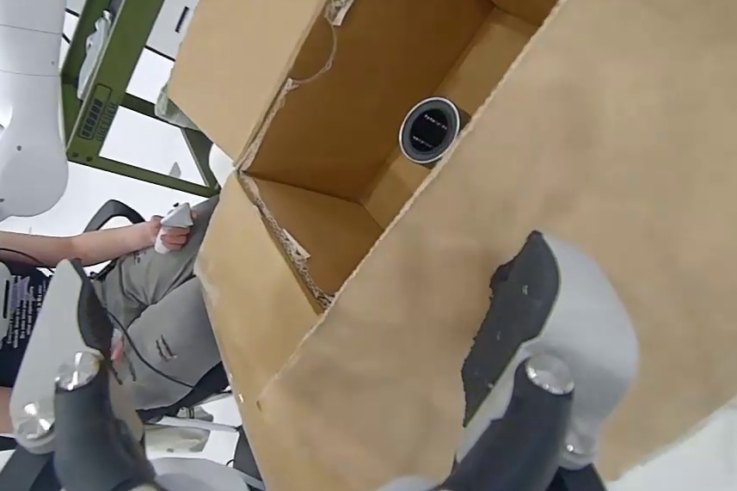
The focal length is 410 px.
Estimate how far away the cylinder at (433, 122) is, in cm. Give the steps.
Real size ≈ 5.1 cm
Edges: (410, 159), (449, 100)
Size in the image = √((449 - 410)² + (159 - 100)²) = 71 px
Depth = focal length · real size / size in the image = 410 · 5.1 / 71 = 29.5 cm
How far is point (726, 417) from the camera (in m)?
0.219
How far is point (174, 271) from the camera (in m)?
0.870
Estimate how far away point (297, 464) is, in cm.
25.3
